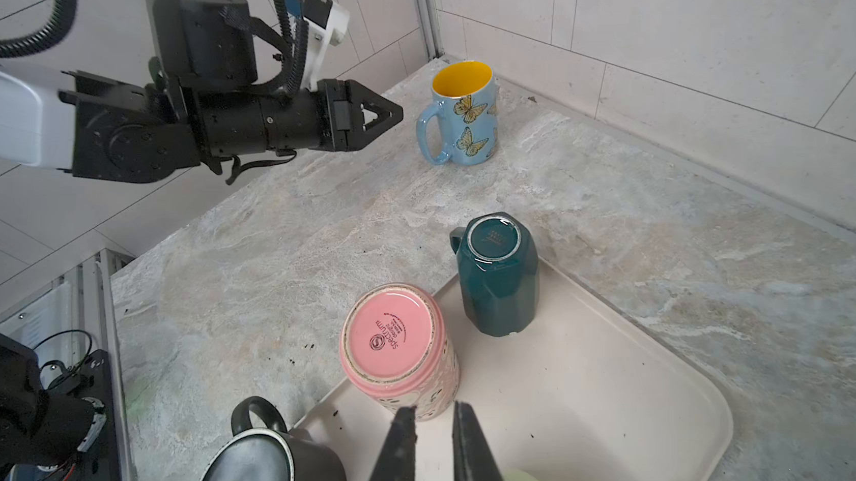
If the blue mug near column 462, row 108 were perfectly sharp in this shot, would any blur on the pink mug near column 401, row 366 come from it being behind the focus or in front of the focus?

in front of the focus

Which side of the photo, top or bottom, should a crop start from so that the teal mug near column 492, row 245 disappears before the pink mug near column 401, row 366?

top

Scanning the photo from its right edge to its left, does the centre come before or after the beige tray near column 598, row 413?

after

